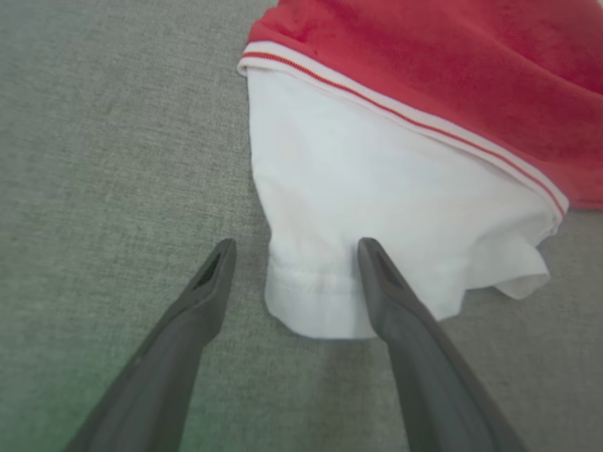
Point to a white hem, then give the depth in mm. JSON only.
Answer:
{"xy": [331, 295], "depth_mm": 97}

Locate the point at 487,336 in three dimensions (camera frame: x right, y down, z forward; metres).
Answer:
(0.070, 0.042, 0.112)

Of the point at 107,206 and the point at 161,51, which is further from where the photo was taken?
the point at 161,51

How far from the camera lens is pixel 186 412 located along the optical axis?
7.0cm

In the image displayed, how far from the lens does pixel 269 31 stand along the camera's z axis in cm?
14.3

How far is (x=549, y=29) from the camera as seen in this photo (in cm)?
13.1

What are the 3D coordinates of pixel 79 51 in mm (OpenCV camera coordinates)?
(-88, -70, 116)

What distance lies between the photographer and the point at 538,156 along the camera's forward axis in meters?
0.149

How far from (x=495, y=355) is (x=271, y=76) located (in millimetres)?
147

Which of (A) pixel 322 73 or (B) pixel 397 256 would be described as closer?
(B) pixel 397 256

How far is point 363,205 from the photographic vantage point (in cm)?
11.7

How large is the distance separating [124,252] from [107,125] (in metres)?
0.049

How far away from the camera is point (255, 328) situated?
90 mm

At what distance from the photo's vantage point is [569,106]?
0.134 meters

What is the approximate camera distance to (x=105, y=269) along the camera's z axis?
0.085 metres

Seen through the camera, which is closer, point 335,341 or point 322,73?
point 335,341

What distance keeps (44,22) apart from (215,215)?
0.370 ft

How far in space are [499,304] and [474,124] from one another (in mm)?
84
